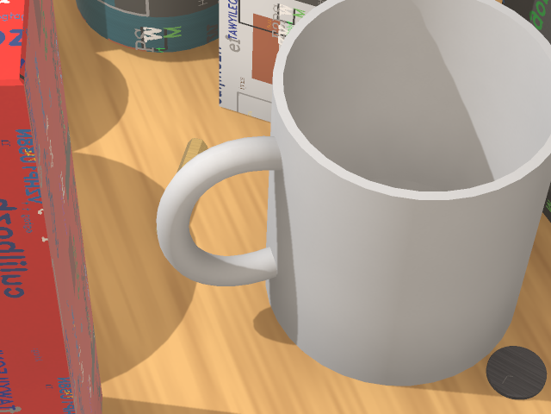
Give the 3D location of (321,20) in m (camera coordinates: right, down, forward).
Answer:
(0.014, -0.056, 0.440)

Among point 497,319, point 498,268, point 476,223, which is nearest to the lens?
point 476,223

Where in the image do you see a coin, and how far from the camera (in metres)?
(516,373), 0.471 metres

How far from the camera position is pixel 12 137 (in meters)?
0.276

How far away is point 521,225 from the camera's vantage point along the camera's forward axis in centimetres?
42.2

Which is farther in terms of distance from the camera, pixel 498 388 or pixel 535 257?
pixel 535 257

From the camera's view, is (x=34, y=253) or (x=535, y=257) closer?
(x=34, y=253)

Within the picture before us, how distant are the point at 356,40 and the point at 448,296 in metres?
0.087

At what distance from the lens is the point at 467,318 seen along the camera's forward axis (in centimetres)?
44.6

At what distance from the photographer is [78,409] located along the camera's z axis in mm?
369

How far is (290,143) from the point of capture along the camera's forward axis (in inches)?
16.13

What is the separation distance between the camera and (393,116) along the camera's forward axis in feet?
1.610

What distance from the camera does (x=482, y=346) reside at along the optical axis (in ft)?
1.536

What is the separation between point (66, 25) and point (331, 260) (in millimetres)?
189

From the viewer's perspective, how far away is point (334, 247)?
42.3 centimetres

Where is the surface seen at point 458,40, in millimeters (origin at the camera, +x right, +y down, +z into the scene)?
(58, -52, 458)

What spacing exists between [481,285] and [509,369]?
0.049m

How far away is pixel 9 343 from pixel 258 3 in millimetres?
197
